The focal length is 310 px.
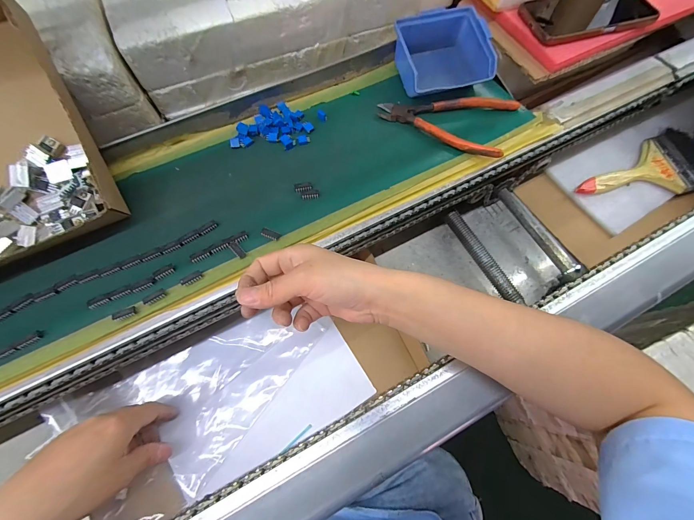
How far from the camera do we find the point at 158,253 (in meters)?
0.309

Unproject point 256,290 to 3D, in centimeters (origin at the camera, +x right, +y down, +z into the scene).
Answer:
(-7.1, 2.4, 24.7)

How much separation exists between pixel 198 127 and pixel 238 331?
248 millimetres

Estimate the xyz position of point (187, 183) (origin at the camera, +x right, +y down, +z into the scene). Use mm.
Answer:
(-177, -85, 348)

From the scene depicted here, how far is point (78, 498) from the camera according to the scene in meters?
0.228

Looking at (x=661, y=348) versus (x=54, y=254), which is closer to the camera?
(x=54, y=254)

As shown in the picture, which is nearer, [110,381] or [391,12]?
[110,381]

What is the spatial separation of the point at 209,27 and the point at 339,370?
16.85 inches

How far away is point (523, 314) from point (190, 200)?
0.332 m

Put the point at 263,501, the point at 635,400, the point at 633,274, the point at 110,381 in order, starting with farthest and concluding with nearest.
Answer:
the point at 110,381, the point at 633,274, the point at 263,501, the point at 635,400

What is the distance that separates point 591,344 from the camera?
218 mm

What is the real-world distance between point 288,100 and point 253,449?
0.407 metres

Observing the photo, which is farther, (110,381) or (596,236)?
(596,236)

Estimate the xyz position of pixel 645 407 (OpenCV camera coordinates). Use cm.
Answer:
(19.4, 9.6, 20.4)

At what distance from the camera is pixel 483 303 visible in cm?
22.9

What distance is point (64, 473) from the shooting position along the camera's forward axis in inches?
9.30

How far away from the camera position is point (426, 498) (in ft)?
1.169

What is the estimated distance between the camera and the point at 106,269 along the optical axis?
0.301 meters

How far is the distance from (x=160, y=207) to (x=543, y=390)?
1.279 feet

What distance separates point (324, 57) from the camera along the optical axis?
459 millimetres

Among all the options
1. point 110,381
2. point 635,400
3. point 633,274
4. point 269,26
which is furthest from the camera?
point 269,26

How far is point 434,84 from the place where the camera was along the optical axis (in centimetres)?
37.9

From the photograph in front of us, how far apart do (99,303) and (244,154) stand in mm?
209
